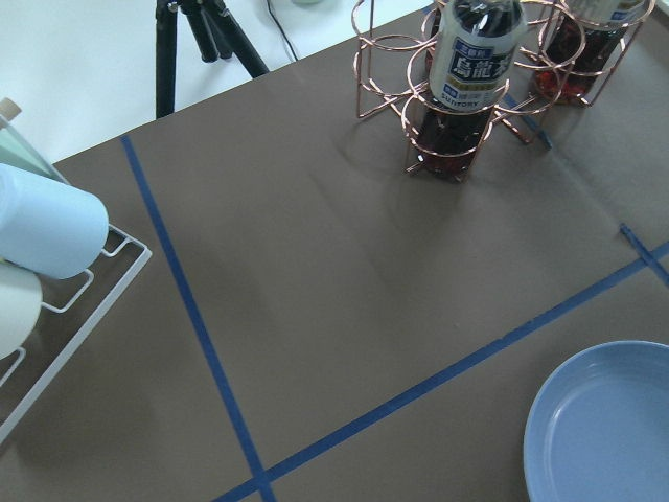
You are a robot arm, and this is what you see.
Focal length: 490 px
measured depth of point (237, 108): 54.6cm
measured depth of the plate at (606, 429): 39.0cm
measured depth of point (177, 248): 47.3cm
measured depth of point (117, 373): 42.3cm
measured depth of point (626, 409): 39.5cm
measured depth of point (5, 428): 39.9cm
